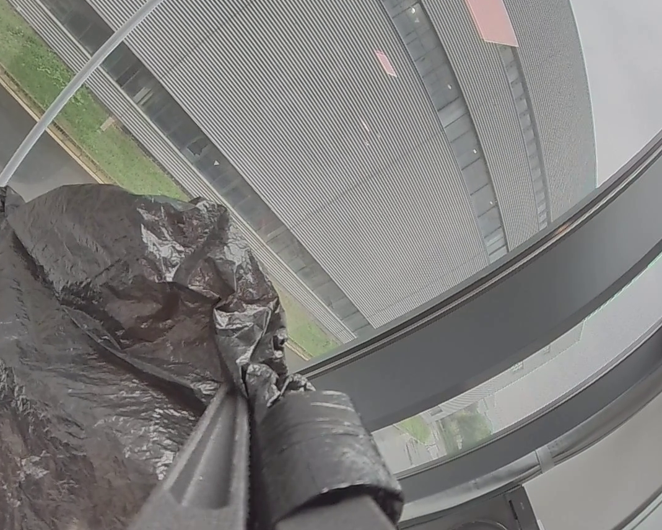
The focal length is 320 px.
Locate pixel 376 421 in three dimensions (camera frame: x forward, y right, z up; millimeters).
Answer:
(613, 96, -299)

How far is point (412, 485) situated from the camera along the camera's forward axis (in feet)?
5.006

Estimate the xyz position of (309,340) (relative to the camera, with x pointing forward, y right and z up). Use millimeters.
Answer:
(724, -43, -169)

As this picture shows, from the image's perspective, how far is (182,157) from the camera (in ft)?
1.781

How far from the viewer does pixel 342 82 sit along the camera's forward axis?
55.4 centimetres

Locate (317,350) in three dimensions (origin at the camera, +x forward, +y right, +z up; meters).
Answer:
(0.729, -0.025, -0.192)

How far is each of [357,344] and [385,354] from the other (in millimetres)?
66

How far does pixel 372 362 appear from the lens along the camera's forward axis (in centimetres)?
68.4

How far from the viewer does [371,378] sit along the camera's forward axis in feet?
2.174

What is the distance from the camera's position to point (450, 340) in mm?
636

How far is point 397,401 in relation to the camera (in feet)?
1.991

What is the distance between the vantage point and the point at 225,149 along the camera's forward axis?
0.569m

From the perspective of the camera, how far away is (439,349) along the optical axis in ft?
2.086
